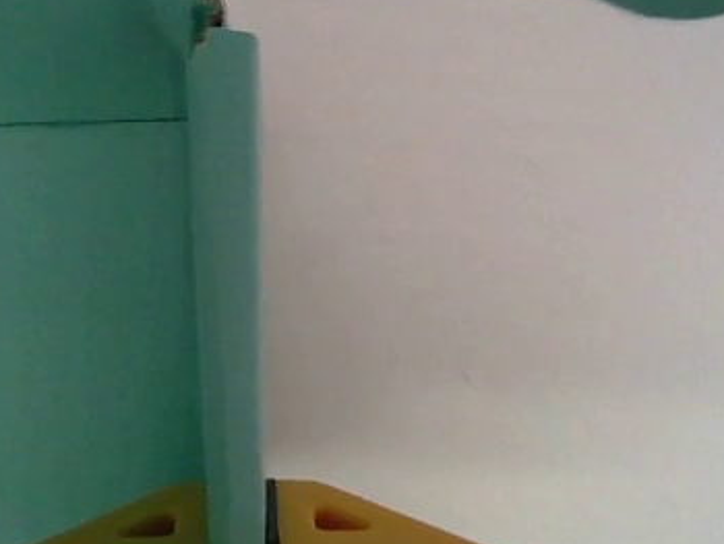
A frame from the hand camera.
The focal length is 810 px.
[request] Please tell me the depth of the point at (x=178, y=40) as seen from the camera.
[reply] 0.101 m
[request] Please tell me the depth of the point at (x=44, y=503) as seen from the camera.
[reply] 0.106 m
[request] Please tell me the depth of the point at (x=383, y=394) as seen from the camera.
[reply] 0.120 m
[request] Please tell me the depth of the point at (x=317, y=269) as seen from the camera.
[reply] 0.114 m
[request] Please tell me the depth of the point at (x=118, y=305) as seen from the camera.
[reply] 0.105 m
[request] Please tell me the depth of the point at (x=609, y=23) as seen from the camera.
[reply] 0.119 m
